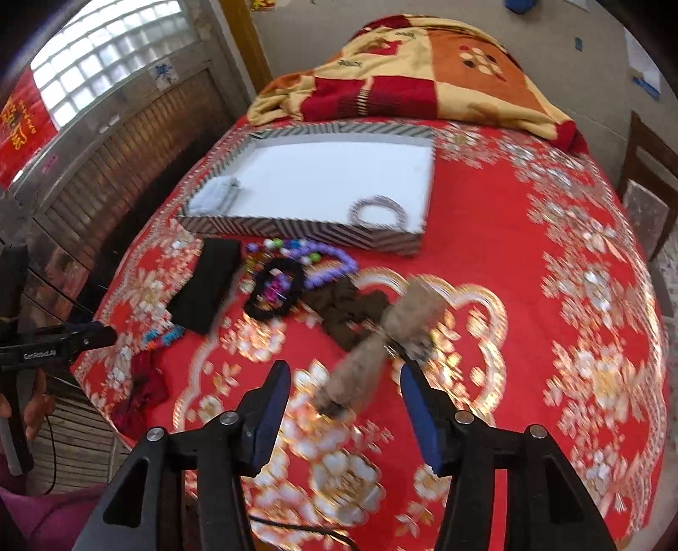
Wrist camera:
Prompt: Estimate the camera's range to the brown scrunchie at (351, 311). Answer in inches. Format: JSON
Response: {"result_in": 8.3}

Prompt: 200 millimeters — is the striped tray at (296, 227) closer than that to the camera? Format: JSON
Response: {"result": false}

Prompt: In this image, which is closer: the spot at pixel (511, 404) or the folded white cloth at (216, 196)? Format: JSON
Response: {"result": "spot at pixel (511, 404)"}

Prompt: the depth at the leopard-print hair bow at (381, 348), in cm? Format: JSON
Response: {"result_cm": 17.9}

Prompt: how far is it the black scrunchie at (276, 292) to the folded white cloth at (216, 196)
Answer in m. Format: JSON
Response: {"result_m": 0.189}

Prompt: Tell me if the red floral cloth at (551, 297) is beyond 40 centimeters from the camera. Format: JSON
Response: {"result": false}

